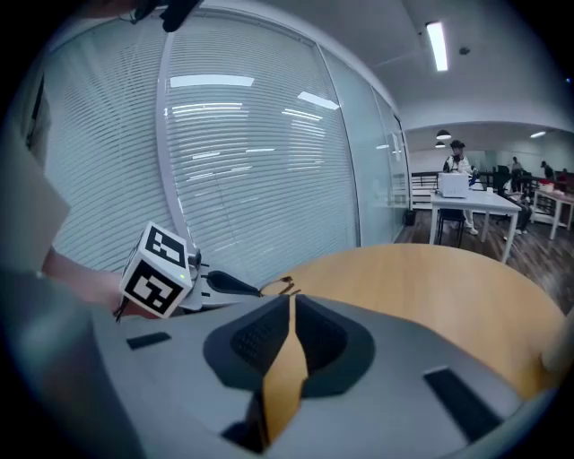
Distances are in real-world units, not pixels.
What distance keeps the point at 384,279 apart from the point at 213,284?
0.464m

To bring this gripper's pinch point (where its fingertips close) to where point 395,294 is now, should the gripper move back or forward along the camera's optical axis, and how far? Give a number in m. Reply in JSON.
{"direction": "forward", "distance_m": 0.193}

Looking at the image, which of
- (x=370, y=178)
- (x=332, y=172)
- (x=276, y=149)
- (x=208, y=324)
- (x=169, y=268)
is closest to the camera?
(x=208, y=324)

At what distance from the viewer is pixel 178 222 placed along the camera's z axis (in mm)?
392

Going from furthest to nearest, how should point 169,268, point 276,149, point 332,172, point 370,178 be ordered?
1. point 370,178
2. point 332,172
3. point 276,149
4. point 169,268

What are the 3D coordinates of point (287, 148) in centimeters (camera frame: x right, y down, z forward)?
(-1.6, -40.3, 61.4)

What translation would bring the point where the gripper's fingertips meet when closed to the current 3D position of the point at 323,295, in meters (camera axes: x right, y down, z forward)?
(0.104, 0.144, 0.270)

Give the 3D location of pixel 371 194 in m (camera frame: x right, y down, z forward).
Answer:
(0.788, -0.337, 1.187)

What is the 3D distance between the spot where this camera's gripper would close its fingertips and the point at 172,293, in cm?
12.5

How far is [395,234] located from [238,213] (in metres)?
2.473

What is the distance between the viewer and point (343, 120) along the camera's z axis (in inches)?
33.18

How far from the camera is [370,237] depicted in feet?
4.163

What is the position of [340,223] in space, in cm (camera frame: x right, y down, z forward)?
(35.3, -4.2, 93.3)

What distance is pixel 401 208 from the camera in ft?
7.130

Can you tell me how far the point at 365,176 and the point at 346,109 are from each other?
23.41 inches

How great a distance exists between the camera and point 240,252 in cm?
54.0

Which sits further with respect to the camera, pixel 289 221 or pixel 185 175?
pixel 289 221

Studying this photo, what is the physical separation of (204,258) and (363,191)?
121.8 centimetres

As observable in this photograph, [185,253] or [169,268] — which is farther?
[185,253]

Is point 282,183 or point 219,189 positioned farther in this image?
point 282,183

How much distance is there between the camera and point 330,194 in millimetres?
836

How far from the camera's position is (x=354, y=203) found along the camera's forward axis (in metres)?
1.025

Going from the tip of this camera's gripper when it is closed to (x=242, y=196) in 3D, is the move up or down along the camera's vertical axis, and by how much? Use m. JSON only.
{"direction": "up", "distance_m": 0.185}

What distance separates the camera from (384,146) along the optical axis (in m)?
1.417

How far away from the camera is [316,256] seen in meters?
0.814

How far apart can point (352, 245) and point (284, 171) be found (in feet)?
2.726

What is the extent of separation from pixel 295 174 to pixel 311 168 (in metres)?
0.128
